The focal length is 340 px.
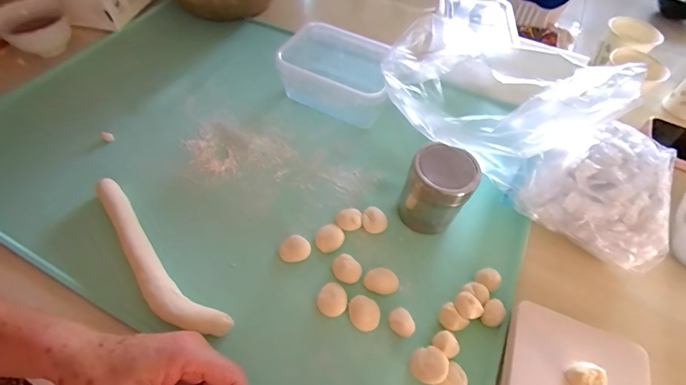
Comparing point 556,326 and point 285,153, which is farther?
point 285,153

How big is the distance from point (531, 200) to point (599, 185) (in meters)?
0.07

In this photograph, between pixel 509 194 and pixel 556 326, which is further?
pixel 509 194

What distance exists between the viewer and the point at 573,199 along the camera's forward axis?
1.198 feet

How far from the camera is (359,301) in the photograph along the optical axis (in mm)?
341

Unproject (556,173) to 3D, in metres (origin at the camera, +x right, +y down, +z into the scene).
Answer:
(0.228, -0.020, 0.369)

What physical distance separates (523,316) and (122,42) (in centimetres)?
85.7

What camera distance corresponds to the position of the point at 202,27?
660 millimetres

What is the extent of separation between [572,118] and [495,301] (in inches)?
7.27

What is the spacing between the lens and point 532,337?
31.4cm

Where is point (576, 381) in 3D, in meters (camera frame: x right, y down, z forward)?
(0.195, 0.159, 0.289)

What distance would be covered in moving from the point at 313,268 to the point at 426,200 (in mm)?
140

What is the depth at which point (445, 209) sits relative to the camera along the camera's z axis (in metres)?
0.36

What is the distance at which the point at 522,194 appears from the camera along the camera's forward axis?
377mm

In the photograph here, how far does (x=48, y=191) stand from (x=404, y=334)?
707mm

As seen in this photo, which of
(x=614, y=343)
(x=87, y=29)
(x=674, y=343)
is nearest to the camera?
(x=614, y=343)

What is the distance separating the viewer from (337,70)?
1.838 ft

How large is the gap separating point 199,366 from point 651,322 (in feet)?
1.46

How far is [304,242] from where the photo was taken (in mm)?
368

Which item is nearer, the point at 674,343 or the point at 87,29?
the point at 674,343

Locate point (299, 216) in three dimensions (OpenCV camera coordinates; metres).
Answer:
(-0.053, 0.029, 0.409)

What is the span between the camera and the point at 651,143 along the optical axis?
42.1cm

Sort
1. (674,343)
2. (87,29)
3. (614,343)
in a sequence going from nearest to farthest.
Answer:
(614,343) < (674,343) < (87,29)
